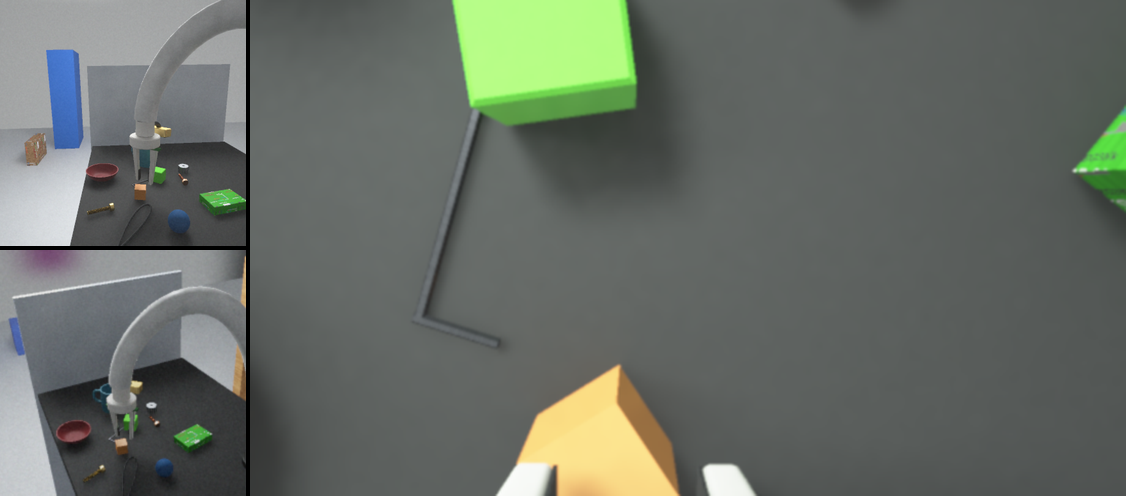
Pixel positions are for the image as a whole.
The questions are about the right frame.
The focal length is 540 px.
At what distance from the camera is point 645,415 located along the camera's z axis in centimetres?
16.4

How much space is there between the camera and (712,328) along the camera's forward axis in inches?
6.82

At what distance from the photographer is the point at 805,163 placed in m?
0.171

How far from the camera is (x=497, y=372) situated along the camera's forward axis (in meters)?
0.168

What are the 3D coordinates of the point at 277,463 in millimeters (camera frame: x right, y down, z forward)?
(-135, 71, 163)

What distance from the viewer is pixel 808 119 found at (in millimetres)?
170

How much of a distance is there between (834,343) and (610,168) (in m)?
0.090

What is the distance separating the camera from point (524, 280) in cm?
16.6

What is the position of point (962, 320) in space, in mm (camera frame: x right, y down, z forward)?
(85, 23, 181)

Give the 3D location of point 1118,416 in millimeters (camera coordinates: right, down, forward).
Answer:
(136, 54, 190)

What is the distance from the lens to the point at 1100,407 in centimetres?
18.9

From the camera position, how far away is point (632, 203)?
16.7 cm

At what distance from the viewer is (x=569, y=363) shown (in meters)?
0.170
